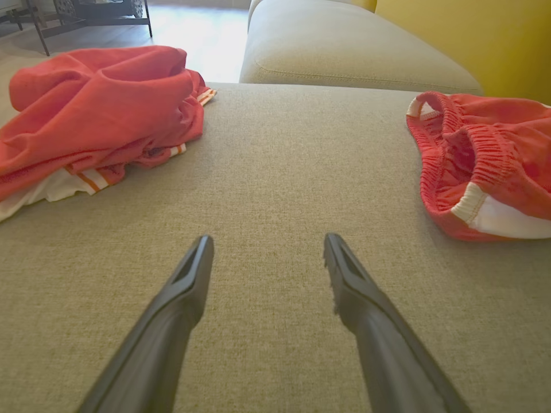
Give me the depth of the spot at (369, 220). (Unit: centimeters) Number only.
20.7

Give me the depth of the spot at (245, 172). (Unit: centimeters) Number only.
23.7

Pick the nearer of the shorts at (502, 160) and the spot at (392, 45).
shorts at (502, 160)

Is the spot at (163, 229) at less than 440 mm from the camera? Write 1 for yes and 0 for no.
1

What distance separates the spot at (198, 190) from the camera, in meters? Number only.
0.219

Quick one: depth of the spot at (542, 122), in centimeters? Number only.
26.1

